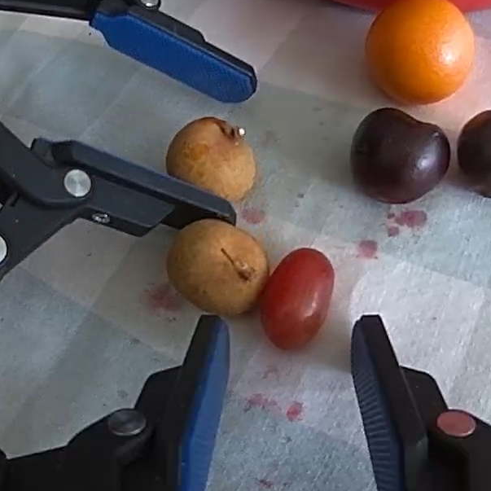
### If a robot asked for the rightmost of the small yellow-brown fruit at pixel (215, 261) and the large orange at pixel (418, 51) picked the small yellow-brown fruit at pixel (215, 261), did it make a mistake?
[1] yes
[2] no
1

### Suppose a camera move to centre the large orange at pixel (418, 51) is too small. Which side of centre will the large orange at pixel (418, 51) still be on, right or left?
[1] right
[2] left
1

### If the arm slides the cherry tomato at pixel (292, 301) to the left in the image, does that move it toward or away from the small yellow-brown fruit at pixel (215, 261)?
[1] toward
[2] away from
1

